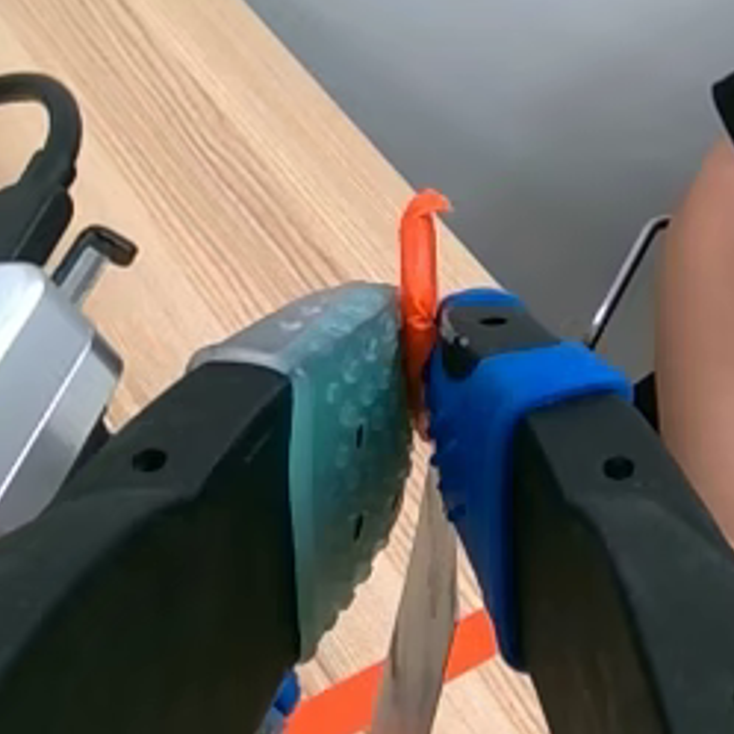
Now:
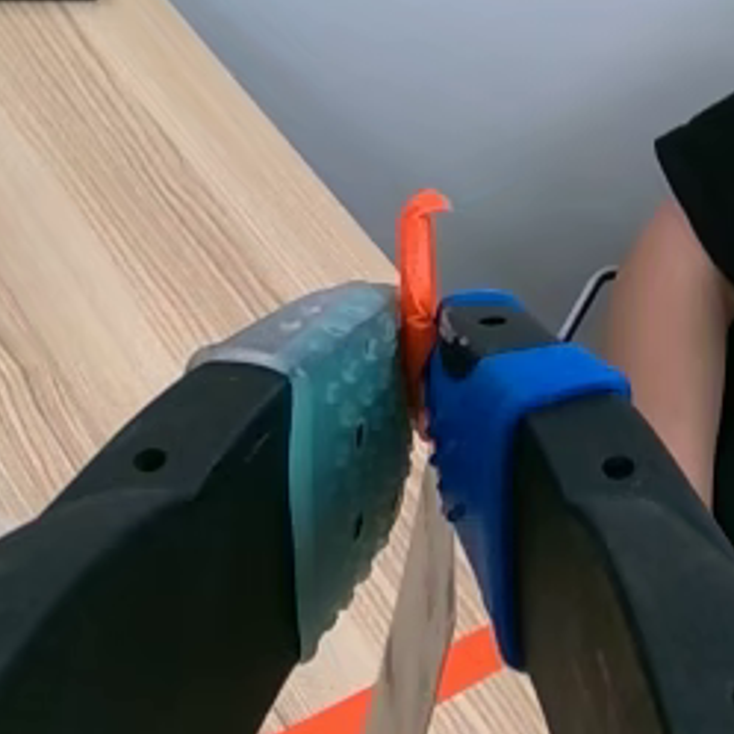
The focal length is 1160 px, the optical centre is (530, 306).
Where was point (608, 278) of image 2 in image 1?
[662, 226]
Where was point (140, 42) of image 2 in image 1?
[176, 0]
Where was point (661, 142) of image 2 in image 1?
[718, 87]
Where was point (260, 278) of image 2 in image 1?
[302, 232]
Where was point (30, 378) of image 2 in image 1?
hidden
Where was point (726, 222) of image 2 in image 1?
out of view
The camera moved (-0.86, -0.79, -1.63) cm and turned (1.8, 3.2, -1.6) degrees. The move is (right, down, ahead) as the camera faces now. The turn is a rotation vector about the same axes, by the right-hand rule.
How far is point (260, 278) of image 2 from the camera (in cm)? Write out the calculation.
In image 1: (302, 232)
Lens distortion: small
With the camera's turn undone = (302, 232) rotated by (-1.8, -3.2, 1.6) degrees = (236, 261)
Shift in x = 236 - 260 = -24 px
Pixels from centre = 236 - 530 = -294 px
Depth = (focal length × move right - pixels from centre × move ahead) / shift = (1160 × (-0.86) - (-294) × (-1.63)) / (-24) = (-997.6 - 479.22) / (-24) = -1476.82 / (-24) = 61.5 cm
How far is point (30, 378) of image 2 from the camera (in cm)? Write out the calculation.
In image 1: hidden, so can't triangulate
Depth ≈ 50.3 cm
